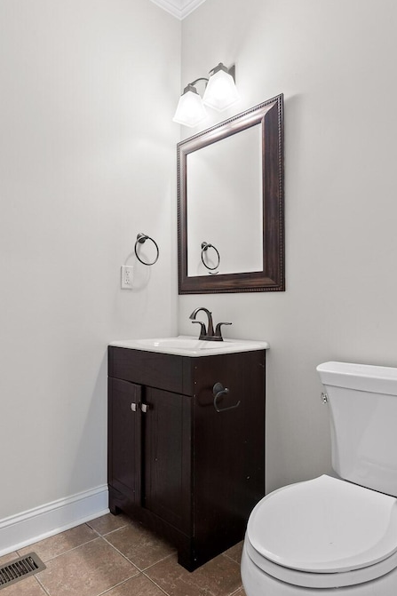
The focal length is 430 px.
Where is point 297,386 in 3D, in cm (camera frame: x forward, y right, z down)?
(171, 40, 36)

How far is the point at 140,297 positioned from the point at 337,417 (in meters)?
1.13

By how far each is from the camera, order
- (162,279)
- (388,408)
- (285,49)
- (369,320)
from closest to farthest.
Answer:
1. (388,408)
2. (369,320)
3. (285,49)
4. (162,279)

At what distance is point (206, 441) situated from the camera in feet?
5.11

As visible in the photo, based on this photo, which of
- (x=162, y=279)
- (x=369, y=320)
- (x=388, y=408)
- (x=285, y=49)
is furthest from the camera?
(x=162, y=279)

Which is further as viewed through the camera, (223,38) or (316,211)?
(223,38)

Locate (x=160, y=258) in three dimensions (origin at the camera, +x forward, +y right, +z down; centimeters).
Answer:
(225, -20, -21)

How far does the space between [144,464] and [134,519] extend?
287mm

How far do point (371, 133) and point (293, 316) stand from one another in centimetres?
72

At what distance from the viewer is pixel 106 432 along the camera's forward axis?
1.99 metres

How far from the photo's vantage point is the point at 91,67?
6.51 feet

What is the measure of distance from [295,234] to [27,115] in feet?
3.91

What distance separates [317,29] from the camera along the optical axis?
1.70 metres

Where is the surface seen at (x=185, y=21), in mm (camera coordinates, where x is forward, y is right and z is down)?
(2350, -72, -1487)

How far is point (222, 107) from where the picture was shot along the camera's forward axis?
203 centimetres

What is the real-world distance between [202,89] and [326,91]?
2.61 ft

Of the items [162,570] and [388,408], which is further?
[162,570]

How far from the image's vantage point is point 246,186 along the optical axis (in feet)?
6.39

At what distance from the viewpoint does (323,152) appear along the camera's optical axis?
1650mm

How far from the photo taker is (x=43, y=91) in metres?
1.82

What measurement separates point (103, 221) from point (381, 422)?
4.69 feet

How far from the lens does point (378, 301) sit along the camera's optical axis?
1473 millimetres
